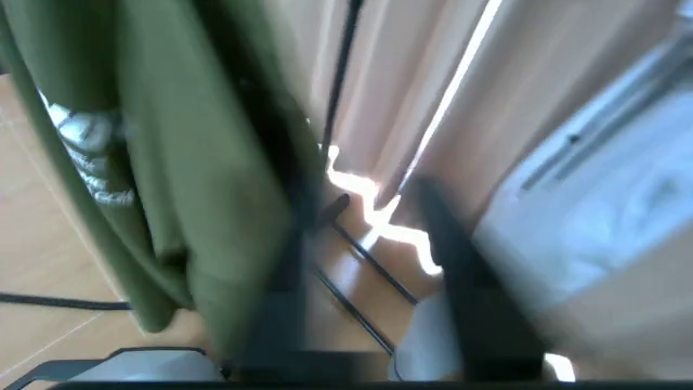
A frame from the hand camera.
### I'd like the distance from the camera to the spot at pixel (379, 183). Report lengths in cm. Round it. Number only.
121

### Please tell me the depth of the spot at pixel (463, 30) as seen from the camera. Report lengths in cm. Round it. Number only.
71

### Estimate depth: the spot at pixel (428, 37). Report lengths in cm. Round it. Number only.
73

### Relative to the camera, is the spot at pixel (558, 90) farther off than the spot at pixel (47, 218)?
no

### Estimate the real-world distance between the spot at pixel (445, 142) and the spot at pixel (463, 30). Report lengths in cm. Round it. Number only.
26

### Guess how far the spot at pixel (445, 142) is from the lens. Report lengths in cm. Round it. Number only.
87

